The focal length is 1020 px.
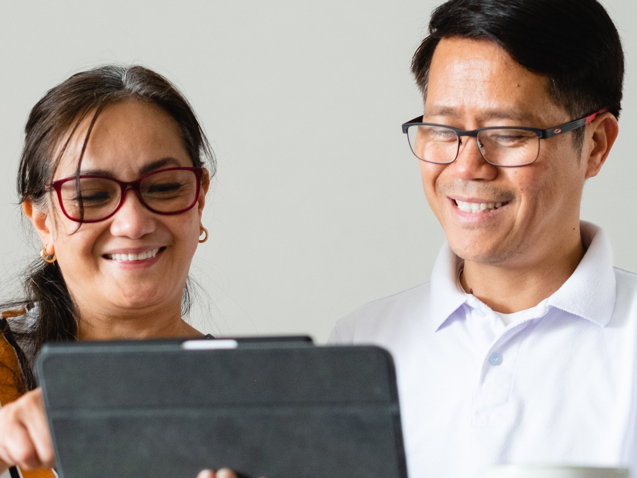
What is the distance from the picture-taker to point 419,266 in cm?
304

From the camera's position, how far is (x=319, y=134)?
3.09 metres

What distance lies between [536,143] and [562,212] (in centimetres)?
12

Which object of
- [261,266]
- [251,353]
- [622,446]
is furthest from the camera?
[261,266]

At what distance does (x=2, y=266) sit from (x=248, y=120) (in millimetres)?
847

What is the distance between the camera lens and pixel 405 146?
10.1 feet

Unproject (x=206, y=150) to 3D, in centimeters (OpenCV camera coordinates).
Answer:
(-19, -15, 176)

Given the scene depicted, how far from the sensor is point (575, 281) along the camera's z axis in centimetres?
150

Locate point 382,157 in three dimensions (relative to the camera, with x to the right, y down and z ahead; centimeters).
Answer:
(19, -24, 308)

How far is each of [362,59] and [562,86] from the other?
168 centimetres

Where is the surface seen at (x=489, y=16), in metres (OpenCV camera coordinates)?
(0.24, -0.32, 1.48)

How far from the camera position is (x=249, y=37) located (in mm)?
3129

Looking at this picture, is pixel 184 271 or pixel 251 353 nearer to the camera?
pixel 251 353

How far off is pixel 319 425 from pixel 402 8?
2.52 m

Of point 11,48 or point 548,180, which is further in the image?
point 11,48

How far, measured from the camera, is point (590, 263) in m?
1.52

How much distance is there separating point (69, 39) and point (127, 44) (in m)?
0.18

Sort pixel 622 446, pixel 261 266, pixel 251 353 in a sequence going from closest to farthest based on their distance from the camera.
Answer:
pixel 251 353
pixel 622 446
pixel 261 266

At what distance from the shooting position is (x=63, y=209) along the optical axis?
145cm

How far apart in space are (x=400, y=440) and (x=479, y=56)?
830 mm

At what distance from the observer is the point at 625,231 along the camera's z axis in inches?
121

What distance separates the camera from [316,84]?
10.2 feet

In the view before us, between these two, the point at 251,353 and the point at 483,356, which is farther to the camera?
the point at 483,356
